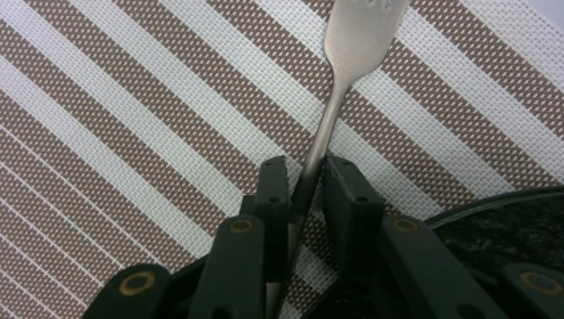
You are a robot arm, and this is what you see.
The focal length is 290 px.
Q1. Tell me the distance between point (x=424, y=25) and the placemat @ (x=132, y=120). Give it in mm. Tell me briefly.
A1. It's about 117 mm.

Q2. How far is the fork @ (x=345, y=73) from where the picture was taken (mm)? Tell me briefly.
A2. Depth: 105 mm.

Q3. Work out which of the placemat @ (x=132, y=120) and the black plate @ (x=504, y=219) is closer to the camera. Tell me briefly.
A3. The black plate is closer to the camera.

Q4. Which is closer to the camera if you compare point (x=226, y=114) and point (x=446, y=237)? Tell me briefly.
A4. The nearer one is point (x=446, y=237).

